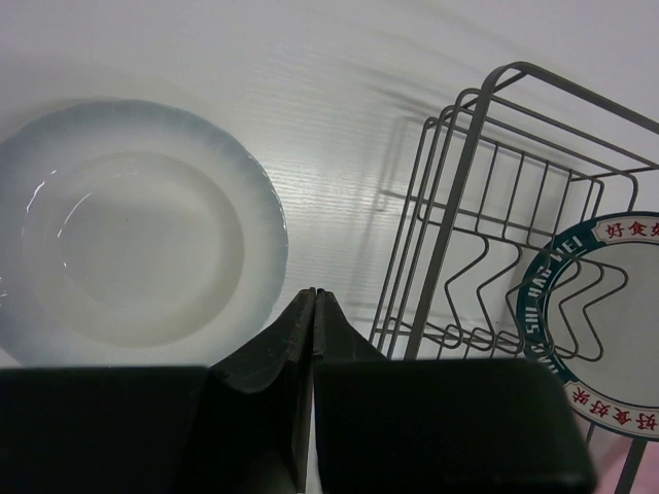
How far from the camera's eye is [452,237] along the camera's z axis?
35.7cm

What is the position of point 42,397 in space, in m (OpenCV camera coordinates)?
(-0.024, 0.012, 0.033)

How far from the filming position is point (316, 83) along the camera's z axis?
0.289 m

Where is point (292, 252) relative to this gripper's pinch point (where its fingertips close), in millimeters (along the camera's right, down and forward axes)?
(-24, -14, 159)

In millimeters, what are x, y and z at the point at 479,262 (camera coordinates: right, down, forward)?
(135, 15, 373)

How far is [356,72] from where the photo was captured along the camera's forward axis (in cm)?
29.8

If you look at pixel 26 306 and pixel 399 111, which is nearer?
pixel 26 306

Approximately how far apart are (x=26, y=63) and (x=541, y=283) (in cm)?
41.7

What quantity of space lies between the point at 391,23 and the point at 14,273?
11.88 inches

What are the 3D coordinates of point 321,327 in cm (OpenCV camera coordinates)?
(-0.3, 2.1, 10.4)

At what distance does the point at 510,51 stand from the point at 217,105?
0.814ft

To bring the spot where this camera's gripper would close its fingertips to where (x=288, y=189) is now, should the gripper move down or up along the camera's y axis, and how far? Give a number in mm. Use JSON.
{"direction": "up", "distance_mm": 61}

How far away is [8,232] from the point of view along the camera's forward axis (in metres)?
0.231

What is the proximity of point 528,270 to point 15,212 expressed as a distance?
1.305 ft

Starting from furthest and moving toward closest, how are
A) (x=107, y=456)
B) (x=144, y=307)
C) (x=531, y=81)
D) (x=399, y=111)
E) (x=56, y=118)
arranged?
(x=531, y=81)
(x=399, y=111)
(x=144, y=307)
(x=56, y=118)
(x=107, y=456)

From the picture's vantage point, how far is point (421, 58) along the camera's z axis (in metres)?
0.312

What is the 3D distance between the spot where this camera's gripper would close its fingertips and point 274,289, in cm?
14.4

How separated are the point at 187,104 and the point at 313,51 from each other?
95 mm

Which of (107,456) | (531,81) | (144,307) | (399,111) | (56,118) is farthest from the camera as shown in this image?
(531,81)

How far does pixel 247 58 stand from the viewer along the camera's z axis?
0.270m

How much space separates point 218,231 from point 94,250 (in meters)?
0.079

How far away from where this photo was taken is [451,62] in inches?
12.68

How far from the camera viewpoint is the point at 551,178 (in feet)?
1.251

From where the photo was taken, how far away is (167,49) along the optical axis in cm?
25.3

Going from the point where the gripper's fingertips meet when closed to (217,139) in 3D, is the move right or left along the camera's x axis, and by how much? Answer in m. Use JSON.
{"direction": "left", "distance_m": 0.066}

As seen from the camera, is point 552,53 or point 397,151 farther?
point 552,53

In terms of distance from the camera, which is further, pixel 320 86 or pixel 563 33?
pixel 563 33
